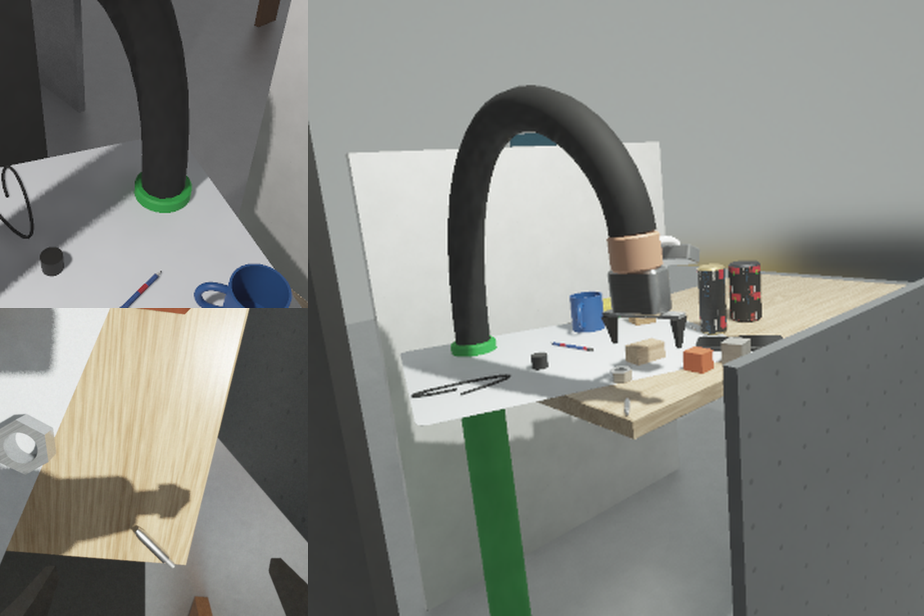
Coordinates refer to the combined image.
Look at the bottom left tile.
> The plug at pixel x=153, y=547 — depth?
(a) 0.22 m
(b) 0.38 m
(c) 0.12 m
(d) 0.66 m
(a)
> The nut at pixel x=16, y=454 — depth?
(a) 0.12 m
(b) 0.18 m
(b)
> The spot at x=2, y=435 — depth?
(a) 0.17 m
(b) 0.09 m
(a)
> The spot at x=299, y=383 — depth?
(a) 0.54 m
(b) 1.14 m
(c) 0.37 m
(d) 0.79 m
(c)
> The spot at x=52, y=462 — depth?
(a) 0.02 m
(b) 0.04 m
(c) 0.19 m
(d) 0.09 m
(c)
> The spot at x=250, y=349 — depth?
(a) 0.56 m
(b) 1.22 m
(a)
